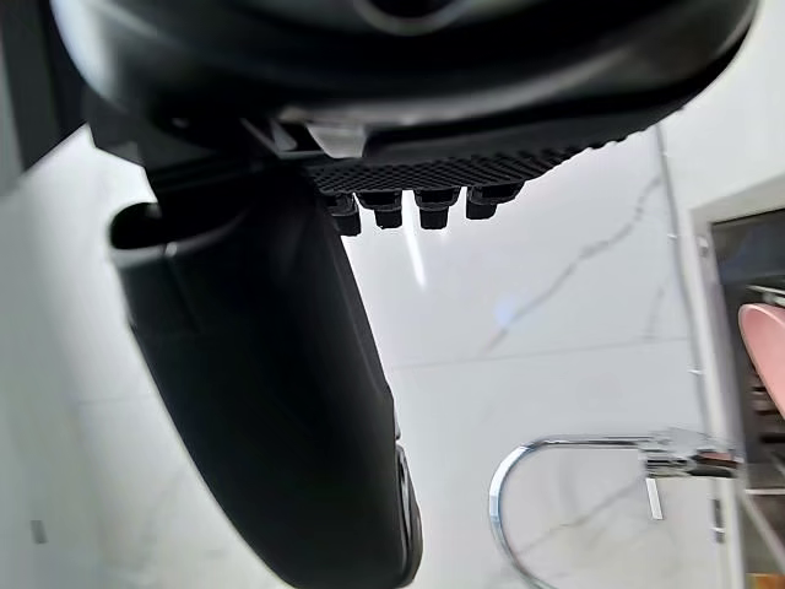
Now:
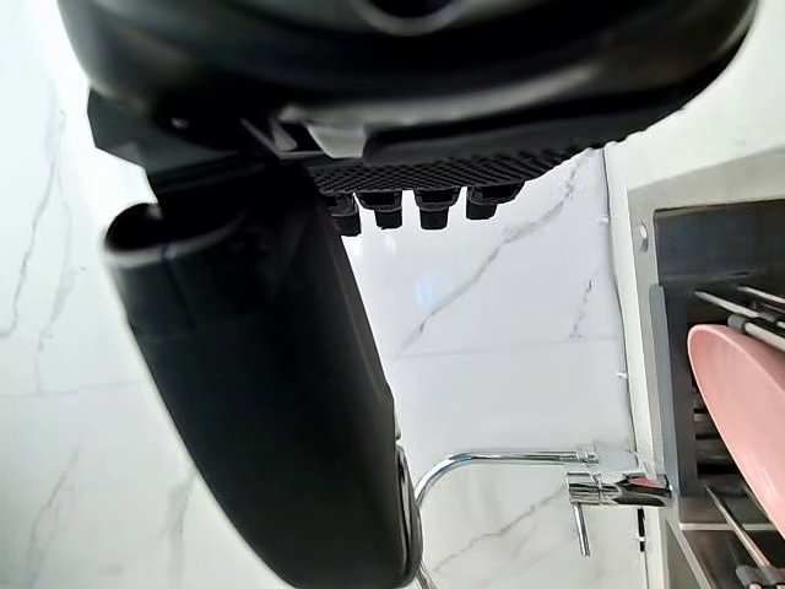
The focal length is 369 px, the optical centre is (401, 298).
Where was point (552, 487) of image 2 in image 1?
[628, 478]
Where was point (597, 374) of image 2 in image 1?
[670, 373]
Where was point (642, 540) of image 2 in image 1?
[719, 531]
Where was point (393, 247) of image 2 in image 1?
[479, 262]
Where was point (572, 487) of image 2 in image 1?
[646, 463]
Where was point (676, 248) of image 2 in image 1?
[731, 253]
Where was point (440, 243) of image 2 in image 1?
[521, 258]
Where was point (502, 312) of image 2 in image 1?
[578, 316]
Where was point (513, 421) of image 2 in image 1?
[590, 415]
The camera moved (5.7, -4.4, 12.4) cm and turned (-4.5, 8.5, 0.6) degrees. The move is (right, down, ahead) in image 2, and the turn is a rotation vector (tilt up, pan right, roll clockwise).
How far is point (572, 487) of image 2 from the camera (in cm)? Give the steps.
Same point in image 1: (646, 463)
Lens distortion: small
Without the rotation = (646, 463) rotated by (4.5, -8.5, -0.6) degrees = (569, 416)
Shift in y = 416 - 487 = -71 px
Pixels from centre = 416 - 298 = 118 px
Depth = (focal length × move down - pixels from centre × move ahead) / shift = (369 × (-4.4) - 118 × 12.4) / (-71) = (-1623.6 - 1463.2) / (-71) = -3086.8 / (-71) = 43.5 cm
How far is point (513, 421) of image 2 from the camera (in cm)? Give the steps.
Same point in image 1: (590, 415)
Lens distortion: small
Without the rotation = (590, 415) rotated by (4.5, -8.5, -0.6) degrees = (523, 376)
Shift in y = 376 - 421 = -45 px
Pixels from centre = 376 - 298 = 78 px
Depth = (focal length × move down - pixels from centre × move ahead) / shift = (369 × (-4.4) - 78 × 12.4) / (-45) = (-1623.6 - 967.2) / (-45) = -2590.8 / (-45) = 57.6 cm
